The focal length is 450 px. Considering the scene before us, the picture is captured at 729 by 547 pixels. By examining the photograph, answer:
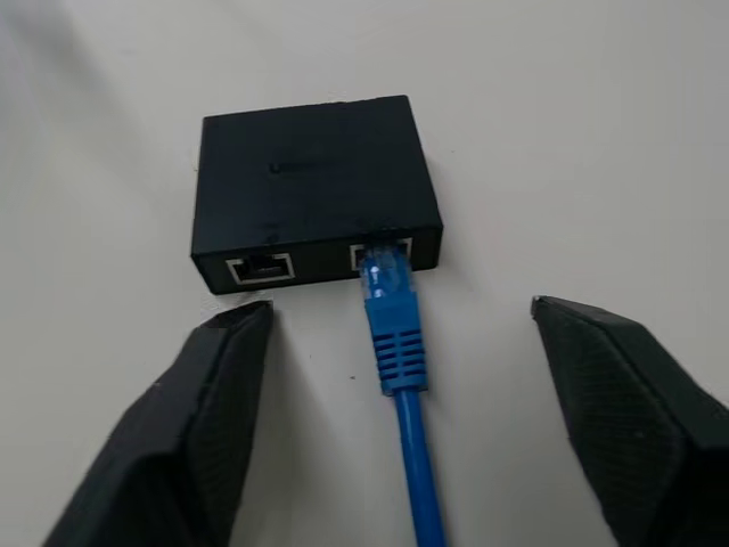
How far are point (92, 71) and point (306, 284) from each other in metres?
0.109

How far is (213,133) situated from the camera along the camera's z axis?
0.348ft

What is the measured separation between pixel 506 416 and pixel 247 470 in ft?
0.168

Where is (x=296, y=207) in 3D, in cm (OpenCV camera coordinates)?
(-1.3, -1.4, 9.5)

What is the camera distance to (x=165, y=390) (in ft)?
0.208

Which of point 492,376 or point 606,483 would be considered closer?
point 606,483

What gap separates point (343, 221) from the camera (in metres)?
0.093

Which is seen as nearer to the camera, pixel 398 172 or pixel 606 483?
pixel 606 483

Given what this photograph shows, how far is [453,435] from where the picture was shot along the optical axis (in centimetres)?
8.8

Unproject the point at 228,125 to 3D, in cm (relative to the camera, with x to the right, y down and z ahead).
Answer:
(-3.1, -3.6, 10.7)

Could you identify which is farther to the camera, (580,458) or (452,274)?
(452,274)

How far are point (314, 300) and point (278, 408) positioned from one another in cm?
2.6

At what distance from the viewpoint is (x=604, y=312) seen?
85mm

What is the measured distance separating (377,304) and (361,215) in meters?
0.019

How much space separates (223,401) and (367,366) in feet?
0.119

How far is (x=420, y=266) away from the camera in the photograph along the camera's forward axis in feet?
0.347

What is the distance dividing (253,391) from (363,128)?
6.4 centimetres

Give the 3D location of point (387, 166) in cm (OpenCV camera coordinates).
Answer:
(0.6, -2.4, 10.1)

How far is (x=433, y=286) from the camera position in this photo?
10.5 cm

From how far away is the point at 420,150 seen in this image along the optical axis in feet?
0.339

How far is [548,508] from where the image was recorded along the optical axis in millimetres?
80
